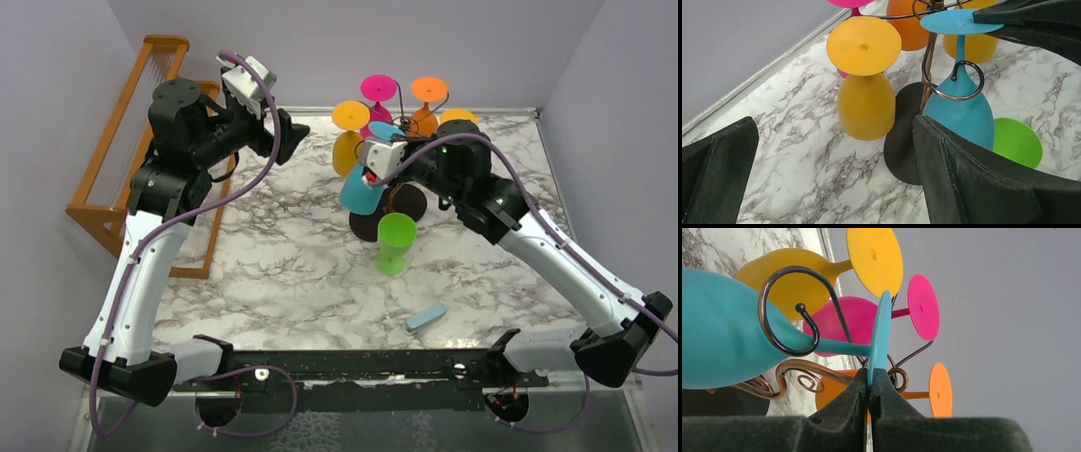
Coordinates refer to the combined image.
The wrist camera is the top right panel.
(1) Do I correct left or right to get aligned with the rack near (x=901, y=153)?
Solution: Right
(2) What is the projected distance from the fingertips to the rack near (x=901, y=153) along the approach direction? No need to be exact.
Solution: ~7 in
